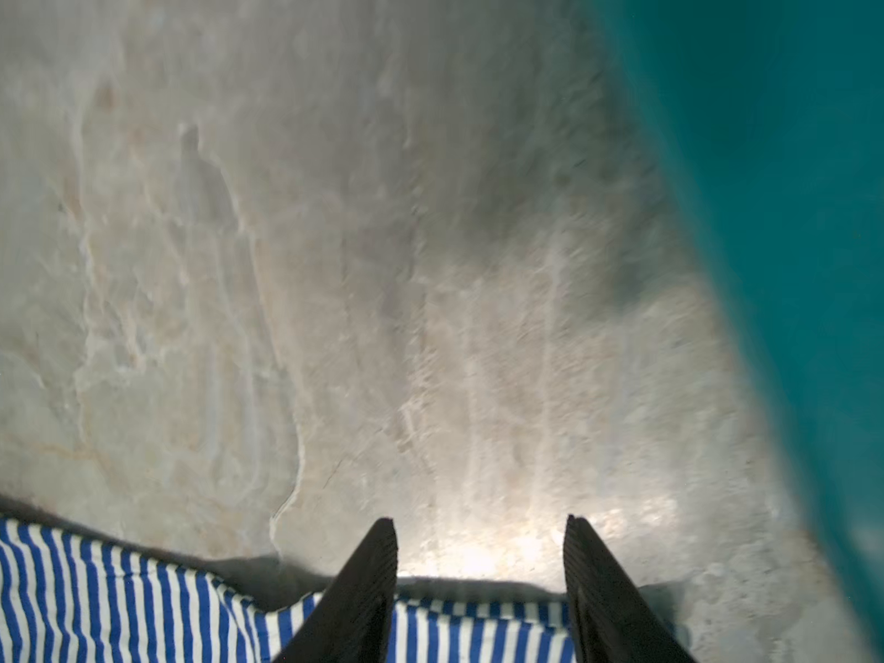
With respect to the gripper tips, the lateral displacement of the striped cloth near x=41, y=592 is 21 cm to the left.
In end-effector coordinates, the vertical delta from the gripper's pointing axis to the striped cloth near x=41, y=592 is 10 cm down.
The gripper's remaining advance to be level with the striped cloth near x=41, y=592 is 5 cm.
